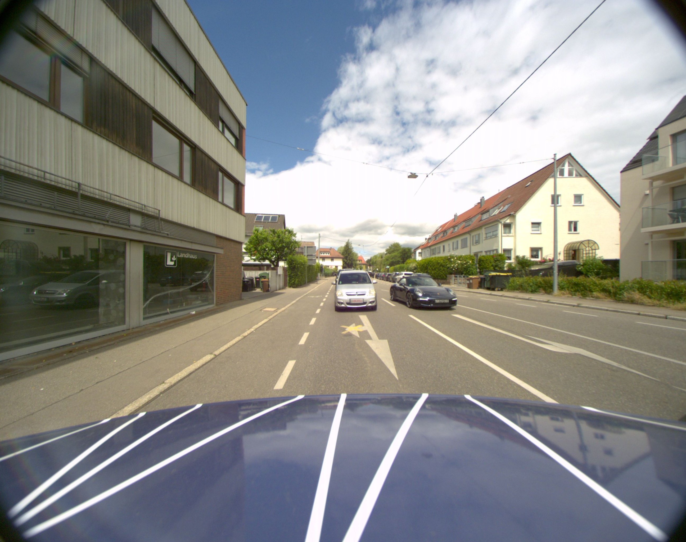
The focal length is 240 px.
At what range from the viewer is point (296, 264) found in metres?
22.0

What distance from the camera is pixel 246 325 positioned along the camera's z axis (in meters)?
7.62

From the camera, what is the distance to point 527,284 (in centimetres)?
1575

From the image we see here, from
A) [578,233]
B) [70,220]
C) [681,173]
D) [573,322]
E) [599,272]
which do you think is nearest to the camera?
[70,220]

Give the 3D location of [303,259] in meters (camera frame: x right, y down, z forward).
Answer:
(-4.04, -1.45, 24.01)

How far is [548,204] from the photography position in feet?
85.6

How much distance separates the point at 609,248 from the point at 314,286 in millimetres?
32003

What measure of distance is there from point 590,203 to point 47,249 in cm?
4446

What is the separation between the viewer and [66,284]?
1257 cm

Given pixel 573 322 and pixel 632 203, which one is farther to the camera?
pixel 632 203

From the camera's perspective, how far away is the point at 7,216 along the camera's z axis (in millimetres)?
3692

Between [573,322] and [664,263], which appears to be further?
[664,263]

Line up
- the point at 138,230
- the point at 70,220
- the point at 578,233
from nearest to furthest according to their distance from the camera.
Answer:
1. the point at 70,220
2. the point at 138,230
3. the point at 578,233

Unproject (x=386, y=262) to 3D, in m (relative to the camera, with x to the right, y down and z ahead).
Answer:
(11.61, -3.01, 66.50)

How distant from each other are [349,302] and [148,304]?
6210 mm

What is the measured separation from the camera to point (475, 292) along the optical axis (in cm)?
1821

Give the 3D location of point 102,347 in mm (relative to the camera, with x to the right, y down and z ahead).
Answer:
(-5182, 1585, 5149)

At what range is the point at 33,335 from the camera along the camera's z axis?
5.63m

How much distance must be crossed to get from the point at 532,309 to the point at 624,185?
1160 centimetres

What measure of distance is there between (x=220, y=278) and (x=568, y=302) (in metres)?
16.4

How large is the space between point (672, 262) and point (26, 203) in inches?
946

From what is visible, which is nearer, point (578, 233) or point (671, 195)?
point (671, 195)

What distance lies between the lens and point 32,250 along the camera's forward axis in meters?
12.5
